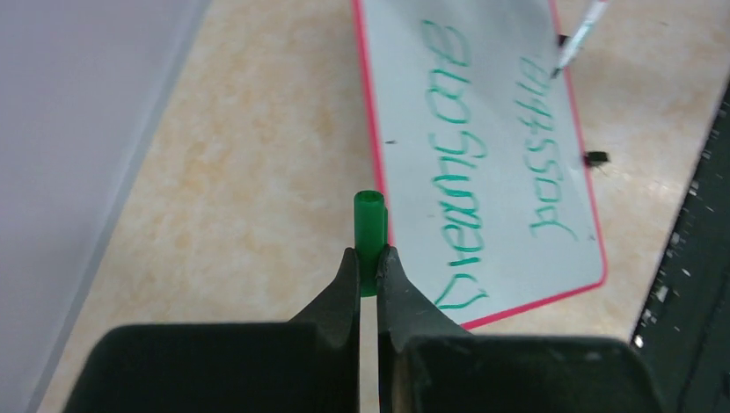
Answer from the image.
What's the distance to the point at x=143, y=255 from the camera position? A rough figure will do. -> Its depth is about 57cm.
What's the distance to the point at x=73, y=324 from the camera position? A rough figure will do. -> Its depth is about 58cm.
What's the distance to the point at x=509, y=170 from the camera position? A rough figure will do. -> Its depth is about 35cm.
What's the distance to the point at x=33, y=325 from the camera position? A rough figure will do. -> Its depth is about 55cm.
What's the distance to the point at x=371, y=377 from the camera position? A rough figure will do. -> Its depth is about 7cm.
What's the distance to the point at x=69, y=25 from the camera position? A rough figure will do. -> Its depth is about 45cm.
